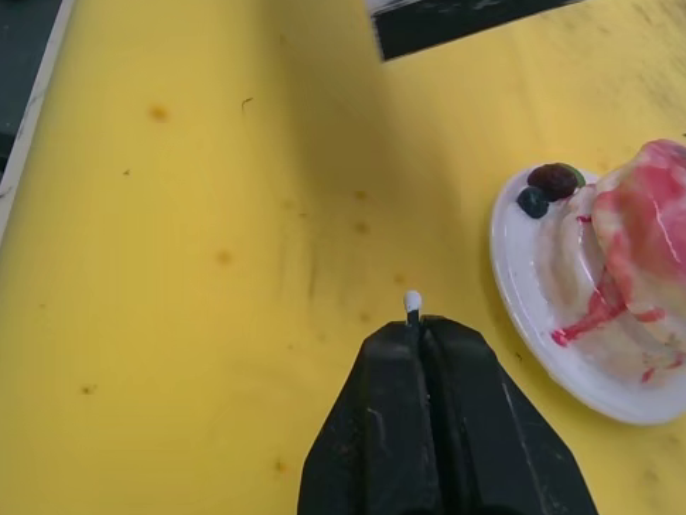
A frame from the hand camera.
I'm trying to figure out how much farther back pixel (225, 130) is than the match seen at (412, 304). Any idea?
9.0 cm
which is deeper pixel (400, 449) or pixel (12, 297)
pixel (12, 297)
Which is closer to where the photo was taken from, pixel (565, 405) or pixel (385, 454)?
pixel (385, 454)
